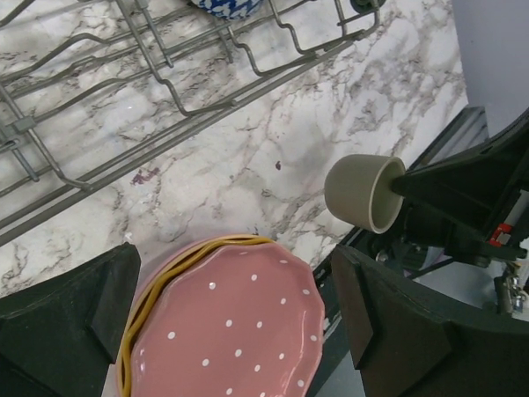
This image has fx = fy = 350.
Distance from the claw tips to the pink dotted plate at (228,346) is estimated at 178 mm.
